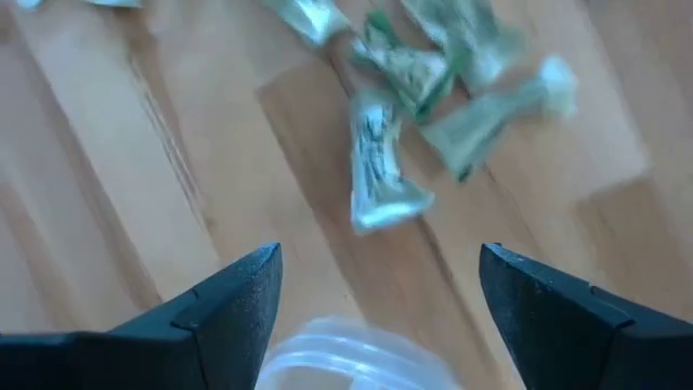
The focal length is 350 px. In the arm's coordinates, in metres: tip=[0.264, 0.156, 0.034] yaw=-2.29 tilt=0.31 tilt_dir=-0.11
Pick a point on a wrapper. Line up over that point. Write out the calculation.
Wrapper: pixel (388, 199)
Spot straight below the gripper: (395, 228)
Error right in the picture ≈ -0.003 m
Error up in the picture ≈ 0.014 m
Picture right, in the arm's axes = (cos(yaw), sin(yaw)) = (cos(-2.29), sin(-2.29)) = (-0.659, -0.752)
Picture up, in the arm's axes = (-sin(yaw), cos(yaw)) = (0.752, -0.659)
Move = error right * picture right + error up * picture up = -0.003 * (-0.659, -0.752) + 0.014 * (0.752, -0.659) = (0.013, -0.007) m
New position = tip + move = (0.264, 0.156) + (0.013, -0.007) = (0.277, 0.149) m
Distance to move = sqrt(0.013^2 + (-0.007)^2) = 0.015 m
Lined up before the move (within 0.02 m)? 0.015 < 0.02, so yes
